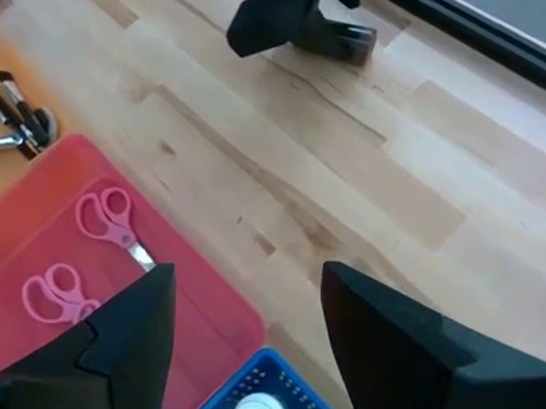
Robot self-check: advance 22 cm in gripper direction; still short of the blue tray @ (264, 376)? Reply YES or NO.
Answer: NO
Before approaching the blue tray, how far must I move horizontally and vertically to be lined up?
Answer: right 2.2 cm, then down 15.5 cm
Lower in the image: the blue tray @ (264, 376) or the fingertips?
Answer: the blue tray @ (264, 376)
